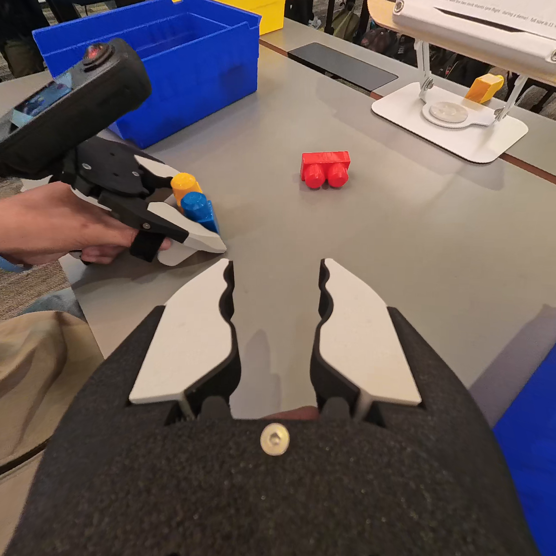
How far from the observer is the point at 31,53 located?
63.2 cm

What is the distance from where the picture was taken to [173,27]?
0.460 metres

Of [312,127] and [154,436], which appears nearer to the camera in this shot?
[154,436]

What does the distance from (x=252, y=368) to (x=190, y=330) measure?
5.91 inches

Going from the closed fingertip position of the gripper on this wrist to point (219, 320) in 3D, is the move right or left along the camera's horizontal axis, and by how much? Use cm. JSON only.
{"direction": "left", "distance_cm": 2.0}

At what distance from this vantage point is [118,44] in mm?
150

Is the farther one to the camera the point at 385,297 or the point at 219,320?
the point at 385,297

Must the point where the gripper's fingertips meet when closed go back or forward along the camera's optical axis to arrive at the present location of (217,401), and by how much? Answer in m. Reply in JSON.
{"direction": "back", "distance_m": 0.085}

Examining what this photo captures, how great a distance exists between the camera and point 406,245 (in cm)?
28.2

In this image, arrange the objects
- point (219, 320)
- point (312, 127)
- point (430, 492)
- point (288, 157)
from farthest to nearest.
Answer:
1. point (312, 127)
2. point (288, 157)
3. point (219, 320)
4. point (430, 492)

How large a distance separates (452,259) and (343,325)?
0.264 m

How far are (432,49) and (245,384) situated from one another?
3.268 metres

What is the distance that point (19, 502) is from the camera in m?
0.202

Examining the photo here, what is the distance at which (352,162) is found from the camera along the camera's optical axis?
1.182ft

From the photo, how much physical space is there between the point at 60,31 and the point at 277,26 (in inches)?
20.33

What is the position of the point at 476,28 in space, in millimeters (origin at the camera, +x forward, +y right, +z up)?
(261, 223, 280)

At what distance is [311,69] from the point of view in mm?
515

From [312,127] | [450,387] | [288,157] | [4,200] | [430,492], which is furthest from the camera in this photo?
[312,127]

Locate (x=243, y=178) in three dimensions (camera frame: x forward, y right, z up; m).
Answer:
(0.343, -0.051, 0.146)

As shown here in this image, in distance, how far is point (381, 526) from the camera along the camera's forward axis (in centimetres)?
3.9

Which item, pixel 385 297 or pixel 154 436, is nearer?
pixel 154 436

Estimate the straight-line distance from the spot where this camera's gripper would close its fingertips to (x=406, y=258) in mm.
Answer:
200

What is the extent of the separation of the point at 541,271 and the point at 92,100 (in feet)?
1.458

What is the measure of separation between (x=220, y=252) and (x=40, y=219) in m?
0.151

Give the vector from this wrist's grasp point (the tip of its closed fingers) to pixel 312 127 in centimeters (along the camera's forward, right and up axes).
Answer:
(26.3, 6.1, 25.3)

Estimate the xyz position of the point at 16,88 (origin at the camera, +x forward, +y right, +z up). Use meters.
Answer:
(0.474, -0.531, 0.385)

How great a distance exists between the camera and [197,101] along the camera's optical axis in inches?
15.43
